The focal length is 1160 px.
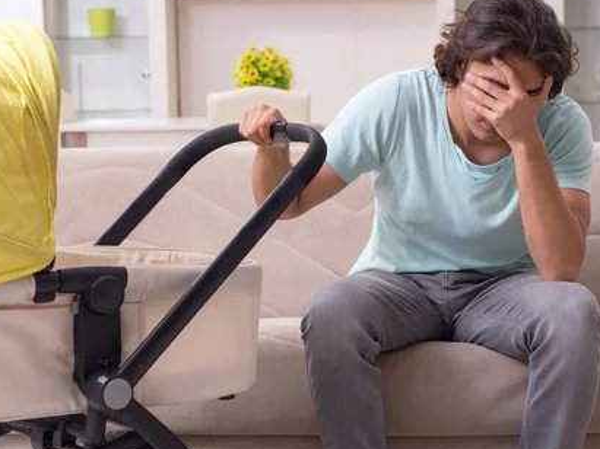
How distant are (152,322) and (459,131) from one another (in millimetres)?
679

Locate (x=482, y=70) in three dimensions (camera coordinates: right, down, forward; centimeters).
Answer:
(26, -22, 167)

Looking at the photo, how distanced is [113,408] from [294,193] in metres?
0.34

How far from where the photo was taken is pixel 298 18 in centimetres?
608

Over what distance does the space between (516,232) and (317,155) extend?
0.52 metres

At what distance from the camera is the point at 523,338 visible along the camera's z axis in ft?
5.52

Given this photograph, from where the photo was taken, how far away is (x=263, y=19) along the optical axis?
6078 millimetres

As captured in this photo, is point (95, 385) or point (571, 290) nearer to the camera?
point (95, 385)

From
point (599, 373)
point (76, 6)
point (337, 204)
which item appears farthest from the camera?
point (76, 6)

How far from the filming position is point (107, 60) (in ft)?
19.5

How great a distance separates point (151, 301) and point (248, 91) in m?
2.72

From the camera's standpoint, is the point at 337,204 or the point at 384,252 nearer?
the point at 384,252

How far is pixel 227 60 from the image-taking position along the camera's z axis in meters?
6.09

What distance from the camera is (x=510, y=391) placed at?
5.79 feet

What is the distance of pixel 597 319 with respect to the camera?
1623 millimetres

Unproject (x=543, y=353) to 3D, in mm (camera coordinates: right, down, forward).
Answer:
(341, 181, 1616)

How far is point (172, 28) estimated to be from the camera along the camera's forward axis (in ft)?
19.7

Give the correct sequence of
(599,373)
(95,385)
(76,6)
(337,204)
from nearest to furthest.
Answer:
(95,385) → (599,373) → (337,204) → (76,6)

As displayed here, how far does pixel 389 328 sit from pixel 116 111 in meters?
4.48

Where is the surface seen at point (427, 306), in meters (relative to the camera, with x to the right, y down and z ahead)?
(0.20, 0.13, 1.82)

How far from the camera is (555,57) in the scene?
167cm

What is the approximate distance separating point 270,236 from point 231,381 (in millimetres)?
901

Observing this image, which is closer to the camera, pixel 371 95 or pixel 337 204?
pixel 371 95
